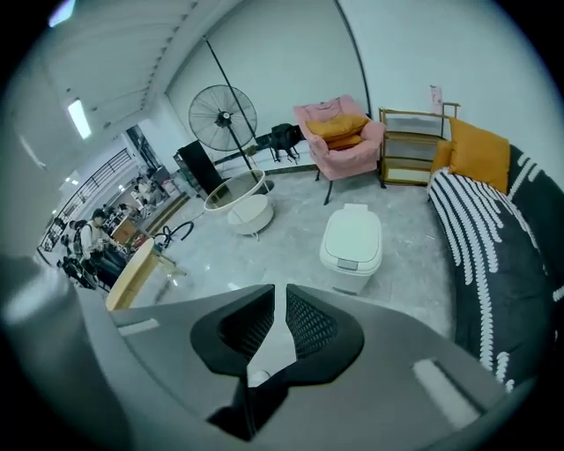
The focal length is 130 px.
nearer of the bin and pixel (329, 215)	The bin
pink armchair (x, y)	(352, 161)
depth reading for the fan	118.0 centimeters
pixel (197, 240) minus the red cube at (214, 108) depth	Can't see any red cube
